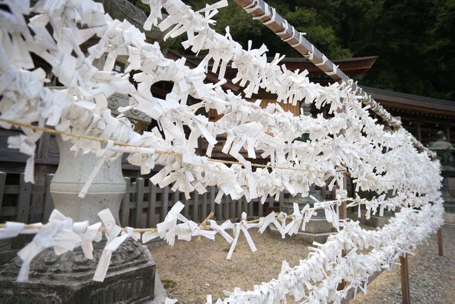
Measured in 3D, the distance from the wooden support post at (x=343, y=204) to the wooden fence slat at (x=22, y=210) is 2.64 m.
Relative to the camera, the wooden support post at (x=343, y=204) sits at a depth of 1.67 m.
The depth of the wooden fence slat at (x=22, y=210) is 2.52 m.
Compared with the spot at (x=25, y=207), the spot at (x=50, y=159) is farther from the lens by 1.07 m.
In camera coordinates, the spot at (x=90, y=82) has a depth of 0.72 m.
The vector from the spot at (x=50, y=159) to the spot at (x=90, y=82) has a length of 3.46 m.
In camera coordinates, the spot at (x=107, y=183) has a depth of 1.63 m.
